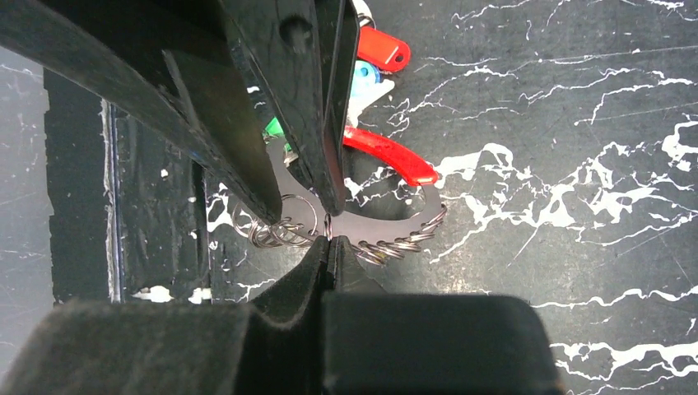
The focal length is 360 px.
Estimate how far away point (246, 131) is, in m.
0.135
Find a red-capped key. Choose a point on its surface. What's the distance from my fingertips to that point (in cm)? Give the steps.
Where the fingertips would meet: at (330, 243), depth ≈ 14.9 cm
Red-capped key: at (383, 51), depth ≈ 23.3 cm
Ahead = object depth - fingertip depth = 23.3 - 14.9 = 8.4 cm
Right of the fingertips ≈ 3.0 cm
Down from the fingertips ≈ -11.6 cm
Distance = √(ahead² + right² + down²) = √(8.4² + 3.0² + (-11.6)²) = 14.6 cm
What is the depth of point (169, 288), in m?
0.263
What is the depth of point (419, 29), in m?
0.244
